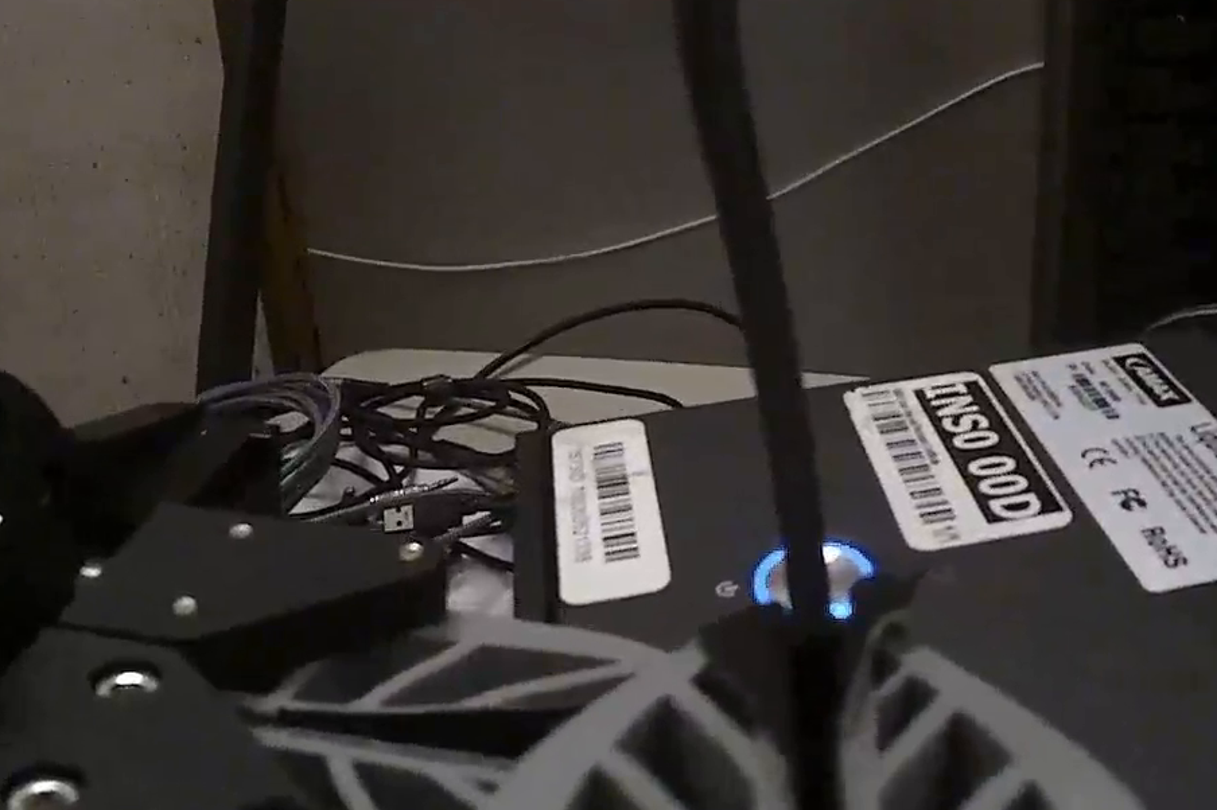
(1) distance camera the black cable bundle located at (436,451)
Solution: 635 mm
